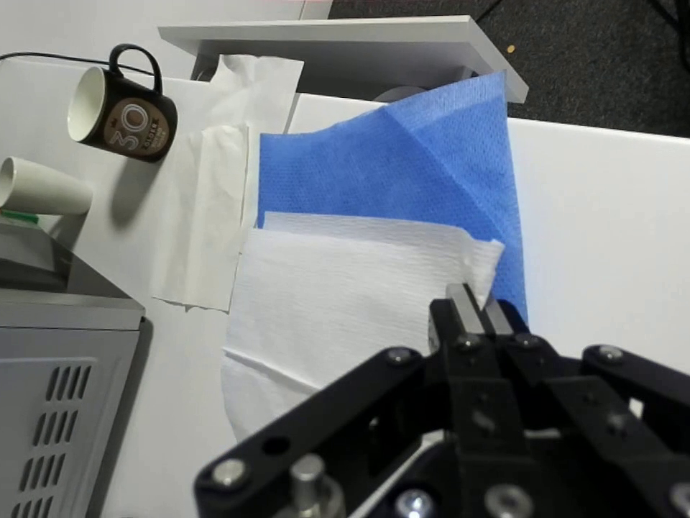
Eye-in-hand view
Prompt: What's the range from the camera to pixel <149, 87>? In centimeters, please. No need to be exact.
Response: 65 cm

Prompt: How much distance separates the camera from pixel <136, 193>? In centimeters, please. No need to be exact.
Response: 65 cm

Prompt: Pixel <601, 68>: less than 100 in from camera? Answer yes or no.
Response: Yes

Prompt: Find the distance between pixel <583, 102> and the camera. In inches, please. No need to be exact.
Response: 46 in

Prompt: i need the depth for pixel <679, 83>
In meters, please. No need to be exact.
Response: 1.04 m

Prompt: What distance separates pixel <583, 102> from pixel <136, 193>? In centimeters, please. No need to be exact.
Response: 104 cm

